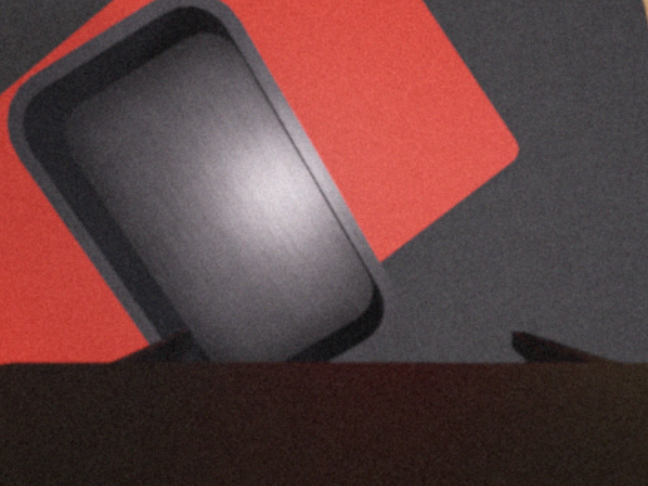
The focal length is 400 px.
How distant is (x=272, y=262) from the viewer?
260 mm

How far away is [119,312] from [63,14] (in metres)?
0.19

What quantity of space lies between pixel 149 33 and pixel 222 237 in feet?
0.40

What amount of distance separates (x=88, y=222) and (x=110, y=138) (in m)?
0.06

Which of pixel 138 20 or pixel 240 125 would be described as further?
pixel 240 125

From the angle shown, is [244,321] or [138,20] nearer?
[138,20]

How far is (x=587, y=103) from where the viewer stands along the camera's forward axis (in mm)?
261

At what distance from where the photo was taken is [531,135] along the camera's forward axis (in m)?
0.26

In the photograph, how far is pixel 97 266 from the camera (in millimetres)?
217

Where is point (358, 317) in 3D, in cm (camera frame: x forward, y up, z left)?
(26.8, -5.0, -2.3)

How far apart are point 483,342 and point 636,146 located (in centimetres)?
16.6

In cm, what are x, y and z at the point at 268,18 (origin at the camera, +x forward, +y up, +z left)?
(24.0, 13.6, 3.4)

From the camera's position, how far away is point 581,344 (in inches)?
11.31

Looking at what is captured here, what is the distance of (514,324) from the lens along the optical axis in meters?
0.28

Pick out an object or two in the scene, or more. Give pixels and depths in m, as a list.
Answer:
- tray (201, 190): 0.250 m

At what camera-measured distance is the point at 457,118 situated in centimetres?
25.6

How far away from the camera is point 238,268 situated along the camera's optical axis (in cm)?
25.9
